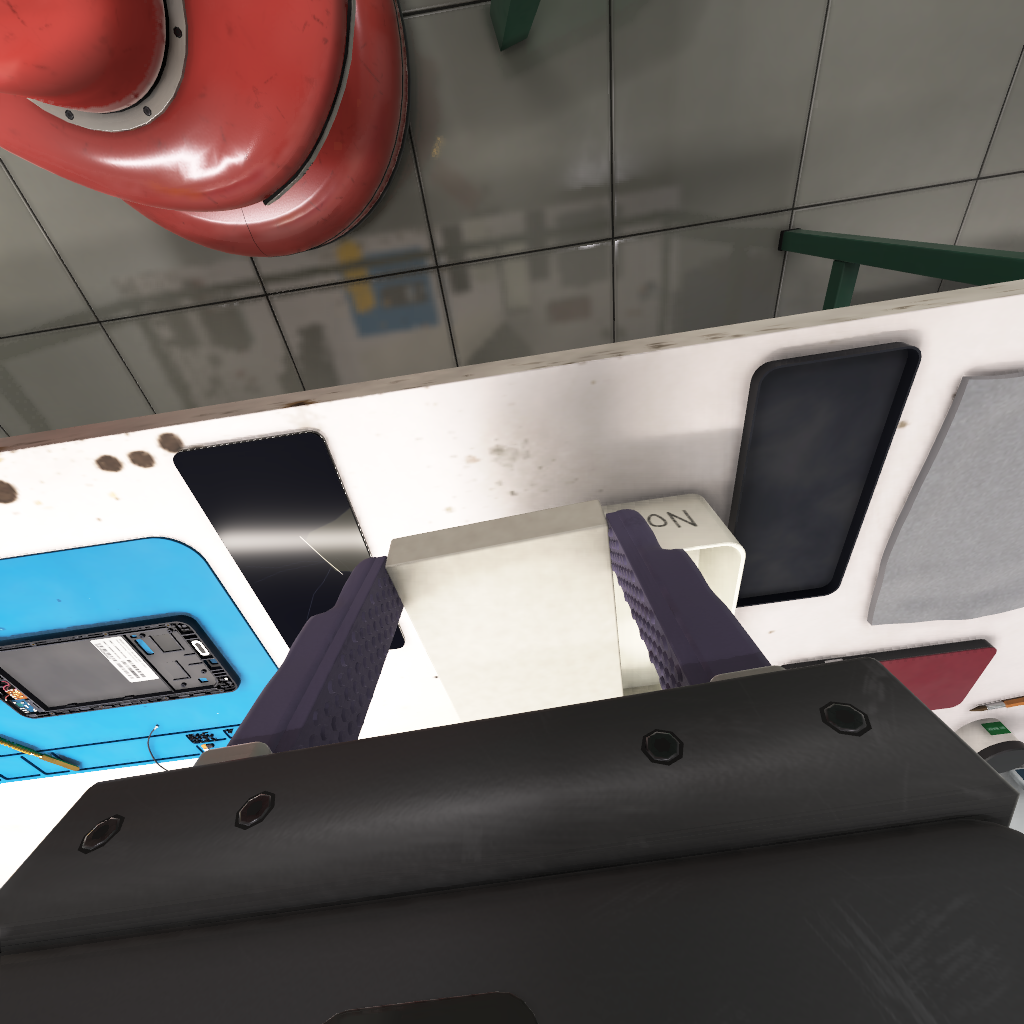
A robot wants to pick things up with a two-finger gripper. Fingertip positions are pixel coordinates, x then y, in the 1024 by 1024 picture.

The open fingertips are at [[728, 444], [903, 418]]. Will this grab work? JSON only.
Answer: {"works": true}

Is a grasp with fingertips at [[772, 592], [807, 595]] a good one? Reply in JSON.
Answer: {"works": false, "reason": "slips"}

